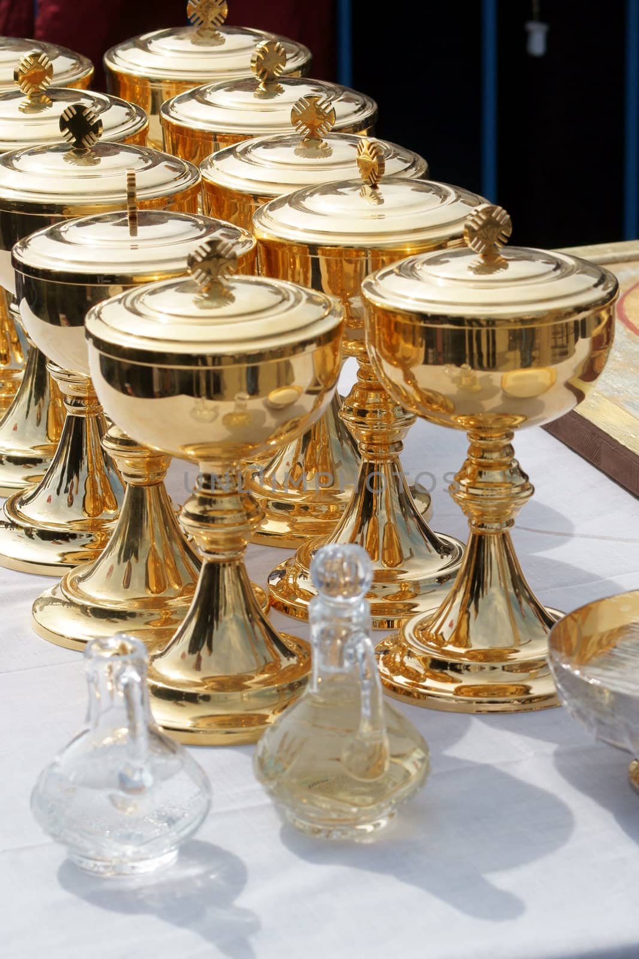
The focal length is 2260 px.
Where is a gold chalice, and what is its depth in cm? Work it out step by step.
Pixel: (485, 388)
Edge pixels: (474, 711), (496, 208)
Size in the image = sqrt((496 - 474)**2 + (711 - 208)**2) = 503 px
True size ~ 25.0 cm
Depth = focal length * true size / size in the image = 2260 * 25.0 / 503 = 112.3 cm
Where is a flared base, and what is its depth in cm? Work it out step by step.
Pixel: (105, 618)
Edge pixels: (32, 617), (265, 611)
Size in the image = sqrt((265 - 32)**2 + (617 - 611)**2) = 233 px
True size ~ 13.0 cm
Depth = focal length * true size / size in the image = 2260 * 13.0 / 233 = 126.1 cm
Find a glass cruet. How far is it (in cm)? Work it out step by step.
Pixel: (340, 720)
Edge pixels: (340, 838), (343, 548)
Size in the image = sqrt((343 - 340)**2 + (838 - 548)**2) = 290 px
True size ~ 13.3 cm
Depth = focal length * true size / size in the image = 2260 * 13.3 / 290 = 103.6 cm
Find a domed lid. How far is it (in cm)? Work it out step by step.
Pixel: (211, 314)
Edge pixels: (86, 324), (337, 307)
Size in the image = sqrt((337 - 86)**2 + (324 - 307)**2) = 252 px
True size ~ 12.1 cm
Depth = focal length * true size / size in the image = 2260 * 12.1 / 252 = 108.5 cm
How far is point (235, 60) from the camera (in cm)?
159.3
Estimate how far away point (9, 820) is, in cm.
106.3
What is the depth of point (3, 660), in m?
1.227
